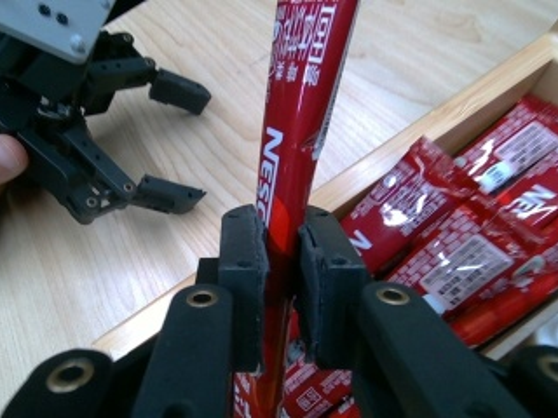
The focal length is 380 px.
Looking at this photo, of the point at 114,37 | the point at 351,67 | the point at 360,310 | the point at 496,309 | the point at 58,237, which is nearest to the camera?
the point at 360,310

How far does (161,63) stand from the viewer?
1.026 feet

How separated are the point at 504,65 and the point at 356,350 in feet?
0.495

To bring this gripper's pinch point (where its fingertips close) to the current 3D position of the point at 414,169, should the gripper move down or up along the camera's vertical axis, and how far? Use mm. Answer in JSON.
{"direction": "up", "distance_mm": 23}

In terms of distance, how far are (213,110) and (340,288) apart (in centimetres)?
23.1

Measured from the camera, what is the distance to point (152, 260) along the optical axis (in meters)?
0.230

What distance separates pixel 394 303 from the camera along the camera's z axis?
70 millimetres

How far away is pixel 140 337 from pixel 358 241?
88 mm

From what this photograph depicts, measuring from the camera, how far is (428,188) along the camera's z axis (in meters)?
0.138

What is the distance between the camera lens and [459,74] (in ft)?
0.855

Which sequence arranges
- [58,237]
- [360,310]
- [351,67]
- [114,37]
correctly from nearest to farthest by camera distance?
[360,310]
[114,37]
[58,237]
[351,67]

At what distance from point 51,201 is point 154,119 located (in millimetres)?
98

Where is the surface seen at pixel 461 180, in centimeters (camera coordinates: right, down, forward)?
(6.3, -1.0, 13.7)

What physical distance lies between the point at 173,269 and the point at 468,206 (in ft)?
0.529

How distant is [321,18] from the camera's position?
0.073m

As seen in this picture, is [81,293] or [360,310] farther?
[81,293]

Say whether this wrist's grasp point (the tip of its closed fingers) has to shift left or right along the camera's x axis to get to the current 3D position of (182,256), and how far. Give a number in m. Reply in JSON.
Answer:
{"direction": "left", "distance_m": 0.058}

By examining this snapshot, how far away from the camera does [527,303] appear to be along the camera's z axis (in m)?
0.128

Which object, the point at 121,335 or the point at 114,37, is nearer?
the point at 121,335

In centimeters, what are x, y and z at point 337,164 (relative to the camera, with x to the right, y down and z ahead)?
(3.6, -2.8, 24.2)

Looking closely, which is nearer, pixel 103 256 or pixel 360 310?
pixel 360 310

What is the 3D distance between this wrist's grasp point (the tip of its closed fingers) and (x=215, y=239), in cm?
12.5

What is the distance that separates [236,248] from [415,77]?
23.1 cm

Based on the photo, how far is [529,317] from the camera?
0.424 feet

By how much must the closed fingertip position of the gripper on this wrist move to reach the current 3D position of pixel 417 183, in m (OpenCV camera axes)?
(0.051, -0.018, 0.027)

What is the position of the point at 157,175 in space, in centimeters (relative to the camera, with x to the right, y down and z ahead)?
(-8.6, -2.4, 26.1)

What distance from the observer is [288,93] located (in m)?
0.080
